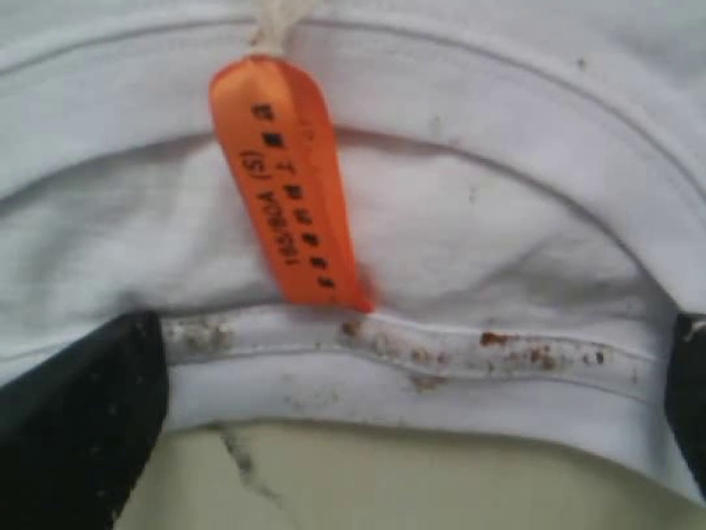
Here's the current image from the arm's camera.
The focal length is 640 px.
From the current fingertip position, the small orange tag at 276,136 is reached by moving 2.2 centimetres left, 4.6 centimetres up and 0.8 centimetres back.
